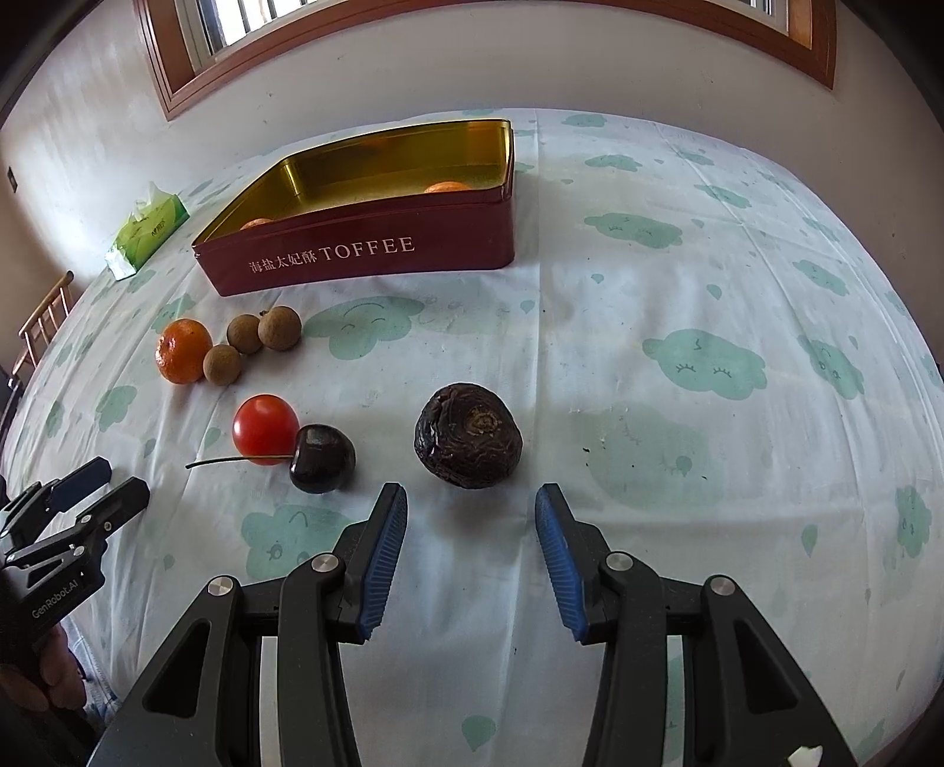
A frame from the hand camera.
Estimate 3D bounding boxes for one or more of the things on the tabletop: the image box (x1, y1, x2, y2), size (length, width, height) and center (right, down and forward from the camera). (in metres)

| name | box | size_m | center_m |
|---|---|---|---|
| dark brown dried fruit | [414, 383, 522, 489] | [0.033, 0.033, 0.027] | [0.001, 0.022, 0.127] |
| dark cherry | [290, 424, 356, 494] | [0.025, 0.022, 0.020] | [-0.056, 0.031, 0.131] |

